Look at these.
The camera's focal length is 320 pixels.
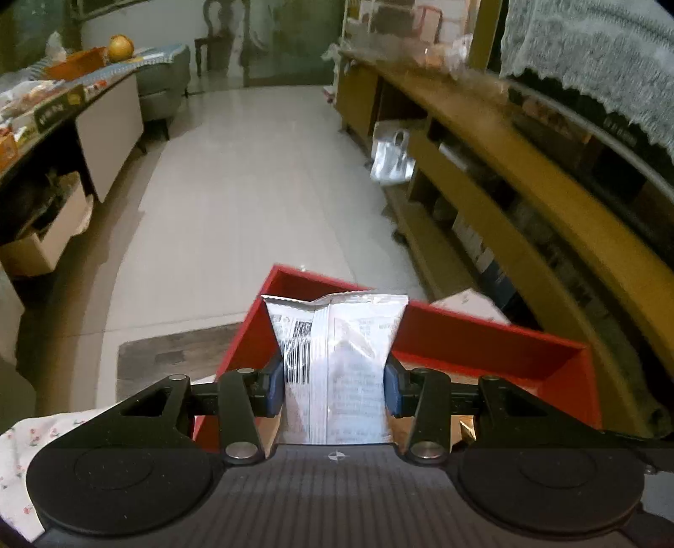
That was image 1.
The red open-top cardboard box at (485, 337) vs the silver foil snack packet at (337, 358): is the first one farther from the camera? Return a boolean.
true
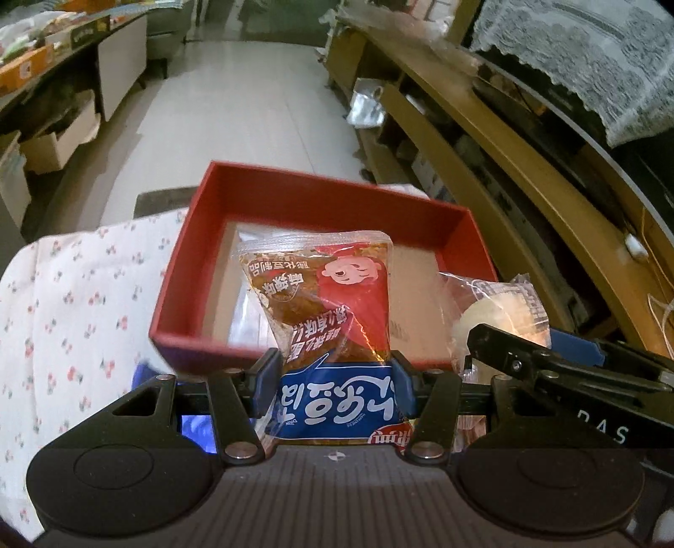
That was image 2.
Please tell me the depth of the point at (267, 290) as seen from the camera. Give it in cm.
14.3 centimetres
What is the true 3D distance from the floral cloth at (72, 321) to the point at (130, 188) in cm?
63.5 centimetres
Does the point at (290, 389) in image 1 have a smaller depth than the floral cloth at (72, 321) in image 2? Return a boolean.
true
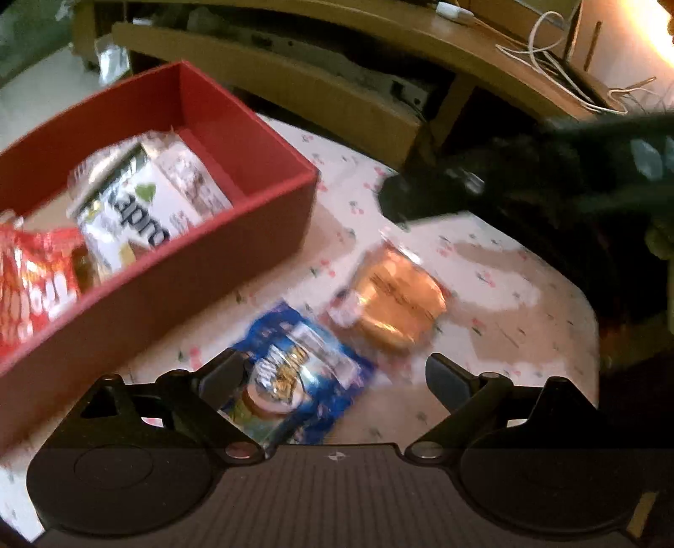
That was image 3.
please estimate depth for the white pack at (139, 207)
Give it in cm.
13.6 centimetres
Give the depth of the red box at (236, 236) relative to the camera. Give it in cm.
13.5 centimetres
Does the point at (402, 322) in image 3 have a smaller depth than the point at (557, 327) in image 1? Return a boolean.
true
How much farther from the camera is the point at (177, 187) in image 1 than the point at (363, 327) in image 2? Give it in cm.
78.5 centimetres
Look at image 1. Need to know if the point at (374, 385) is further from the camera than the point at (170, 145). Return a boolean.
false
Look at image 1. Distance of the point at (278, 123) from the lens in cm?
136.6 centimetres
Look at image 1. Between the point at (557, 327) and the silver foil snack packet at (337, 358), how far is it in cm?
32.7 centimetres
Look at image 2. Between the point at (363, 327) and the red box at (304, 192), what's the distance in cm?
21.0 centimetres
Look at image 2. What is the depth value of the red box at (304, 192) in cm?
30.6 centimetres
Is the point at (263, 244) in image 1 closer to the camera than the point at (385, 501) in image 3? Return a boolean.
false
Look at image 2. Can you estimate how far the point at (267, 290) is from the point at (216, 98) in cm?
128.1 centimetres
